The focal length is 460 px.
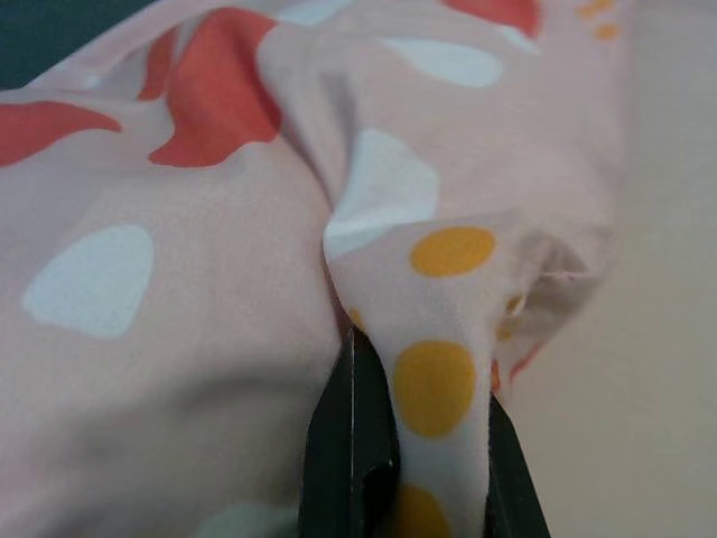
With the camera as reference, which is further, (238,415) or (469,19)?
(469,19)

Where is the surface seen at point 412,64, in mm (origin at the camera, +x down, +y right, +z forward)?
(-54, 14, 123)

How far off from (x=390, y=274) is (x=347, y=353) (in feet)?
0.055

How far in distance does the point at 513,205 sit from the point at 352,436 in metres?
0.067

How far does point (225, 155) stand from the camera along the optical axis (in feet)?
0.386

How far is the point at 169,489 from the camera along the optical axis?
8.2 centimetres

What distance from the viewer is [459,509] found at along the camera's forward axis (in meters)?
0.063

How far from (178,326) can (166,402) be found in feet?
0.048

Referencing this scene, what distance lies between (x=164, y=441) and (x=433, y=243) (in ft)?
0.206

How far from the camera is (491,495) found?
0.061m

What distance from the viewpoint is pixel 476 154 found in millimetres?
113

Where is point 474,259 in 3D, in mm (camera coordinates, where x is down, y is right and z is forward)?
(0, 20, 81)

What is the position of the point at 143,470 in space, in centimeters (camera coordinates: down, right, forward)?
(3.9, -4.1, 8.2)

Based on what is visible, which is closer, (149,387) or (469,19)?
(149,387)

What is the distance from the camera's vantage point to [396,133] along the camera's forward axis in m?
0.113

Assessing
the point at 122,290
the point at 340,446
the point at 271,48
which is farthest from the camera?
the point at 271,48

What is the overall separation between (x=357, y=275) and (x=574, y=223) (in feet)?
0.211

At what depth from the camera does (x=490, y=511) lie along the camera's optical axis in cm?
6.0

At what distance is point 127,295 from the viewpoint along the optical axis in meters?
0.089

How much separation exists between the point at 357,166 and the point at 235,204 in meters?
0.030

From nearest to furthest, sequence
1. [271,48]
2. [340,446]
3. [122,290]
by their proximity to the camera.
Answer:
[340,446] < [122,290] < [271,48]

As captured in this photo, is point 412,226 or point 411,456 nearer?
point 411,456

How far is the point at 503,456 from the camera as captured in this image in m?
0.064
